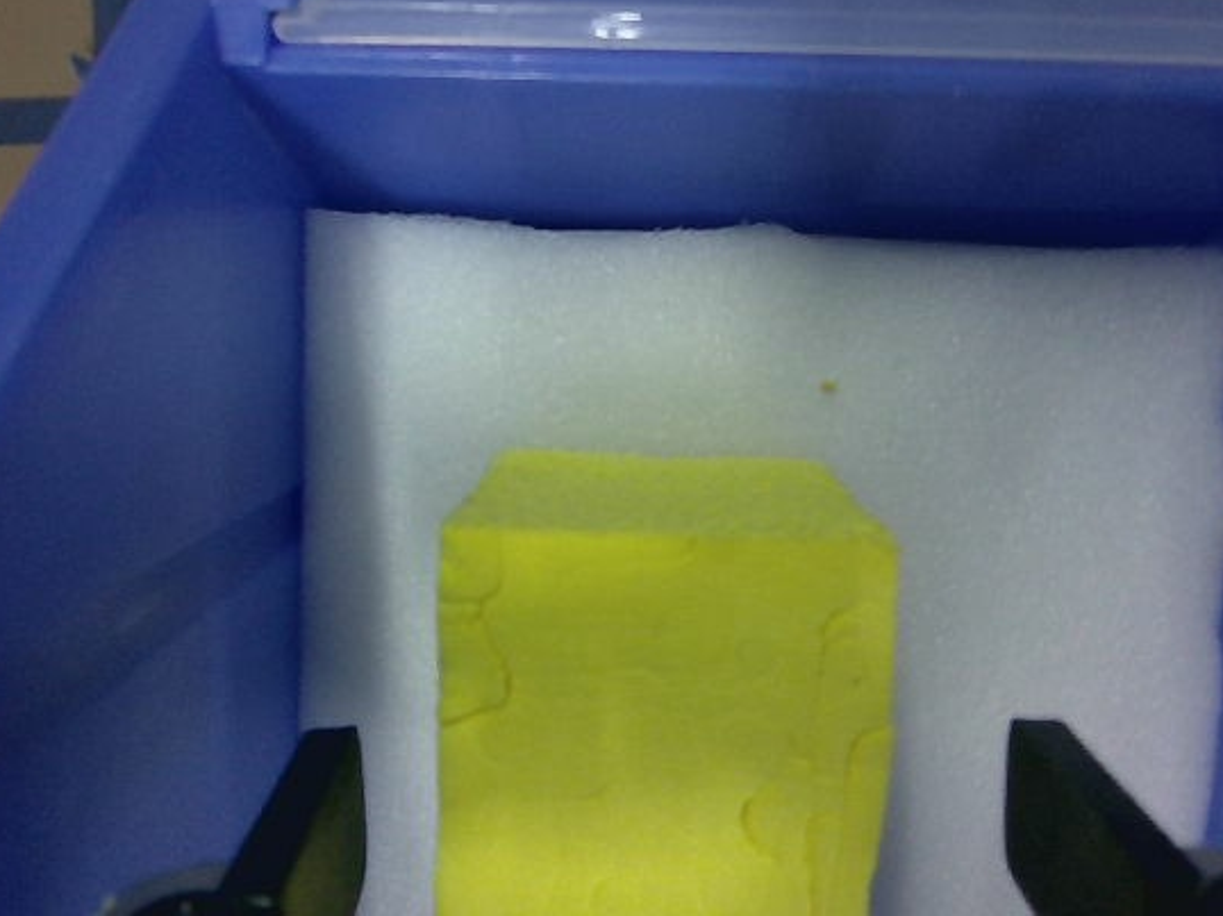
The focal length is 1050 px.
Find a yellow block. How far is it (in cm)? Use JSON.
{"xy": [667, 630], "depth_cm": 13.6}
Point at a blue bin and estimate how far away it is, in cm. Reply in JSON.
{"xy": [80, 460], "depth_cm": 12.8}
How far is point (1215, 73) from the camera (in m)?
0.151
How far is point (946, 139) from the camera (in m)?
0.166
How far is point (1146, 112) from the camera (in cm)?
15.6
